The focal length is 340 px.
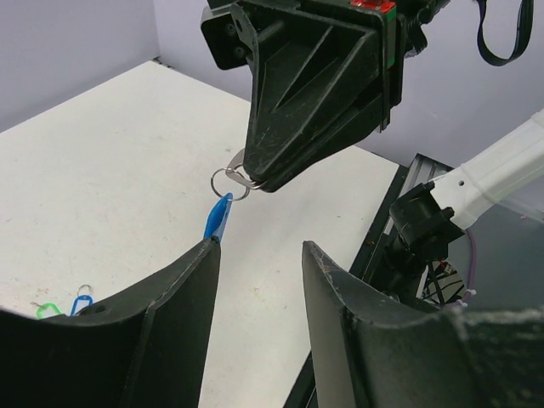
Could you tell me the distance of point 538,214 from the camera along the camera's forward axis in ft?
2.14

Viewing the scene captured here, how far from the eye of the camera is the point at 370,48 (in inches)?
5.62

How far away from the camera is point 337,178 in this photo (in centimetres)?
65.8

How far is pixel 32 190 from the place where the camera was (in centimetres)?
55.5

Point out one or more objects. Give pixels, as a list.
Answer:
- ring (229, 181)

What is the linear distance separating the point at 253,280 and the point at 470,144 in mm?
507

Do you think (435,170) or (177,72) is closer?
(435,170)

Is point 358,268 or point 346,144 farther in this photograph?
point 358,268

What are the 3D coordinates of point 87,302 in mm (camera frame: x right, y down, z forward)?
(-242, 125, 441)

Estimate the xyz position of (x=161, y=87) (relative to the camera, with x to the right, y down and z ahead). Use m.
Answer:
(-0.262, -0.292, 0.806)

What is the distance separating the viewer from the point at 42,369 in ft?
0.14

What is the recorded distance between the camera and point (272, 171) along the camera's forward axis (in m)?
0.14

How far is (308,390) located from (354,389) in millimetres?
387

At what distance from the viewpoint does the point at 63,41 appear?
2.286 feet

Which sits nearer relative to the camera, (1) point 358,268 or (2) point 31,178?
(1) point 358,268

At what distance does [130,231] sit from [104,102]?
0.38 metres

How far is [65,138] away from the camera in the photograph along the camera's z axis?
649 mm

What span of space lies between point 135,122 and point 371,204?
20.08 inches
